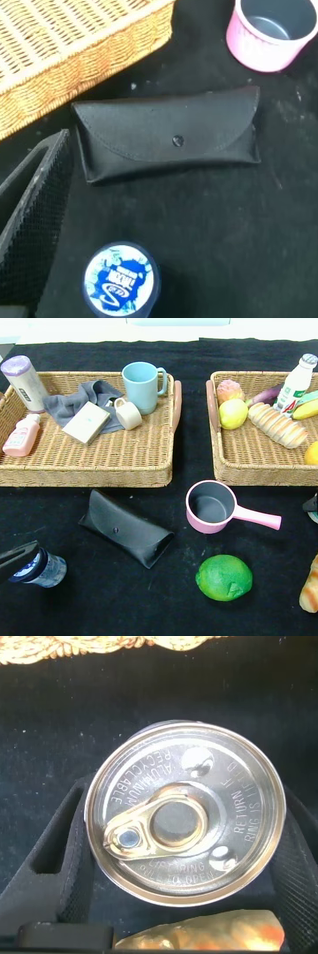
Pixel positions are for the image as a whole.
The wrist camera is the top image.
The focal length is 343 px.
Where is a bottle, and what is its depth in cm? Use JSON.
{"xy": [121, 283], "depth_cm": 20.4}
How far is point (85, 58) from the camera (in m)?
0.299
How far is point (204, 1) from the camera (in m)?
0.405
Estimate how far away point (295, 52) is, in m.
0.348
